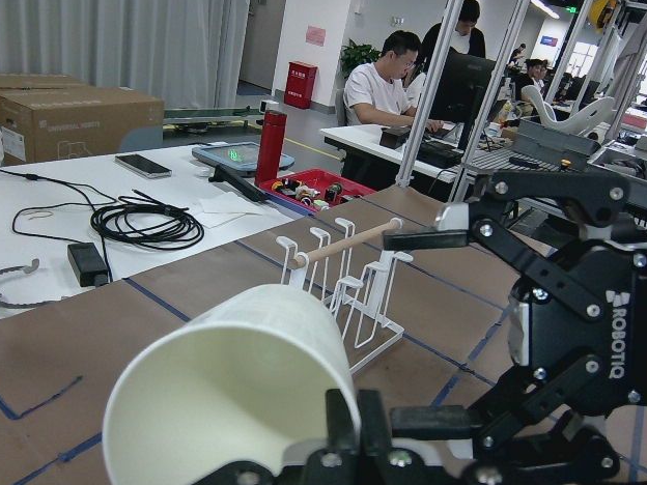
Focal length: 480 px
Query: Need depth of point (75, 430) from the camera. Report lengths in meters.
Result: 0.484
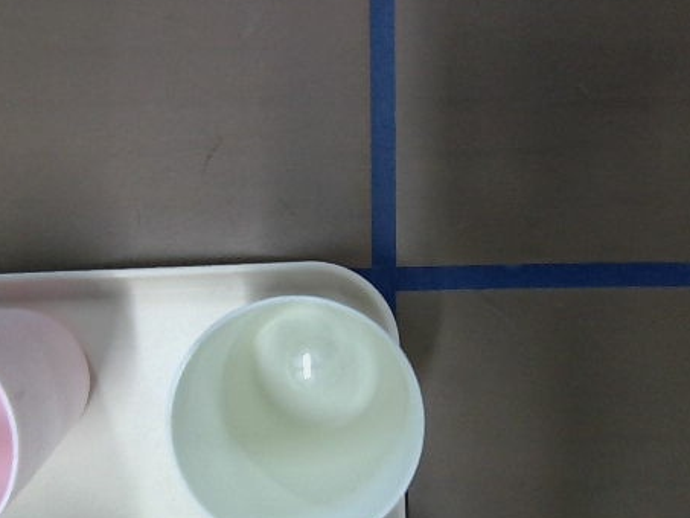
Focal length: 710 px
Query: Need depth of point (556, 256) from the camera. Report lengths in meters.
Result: 0.286
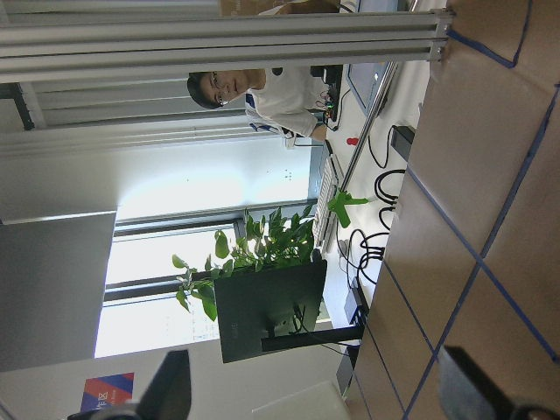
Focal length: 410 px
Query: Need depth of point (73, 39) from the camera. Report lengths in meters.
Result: 0.478
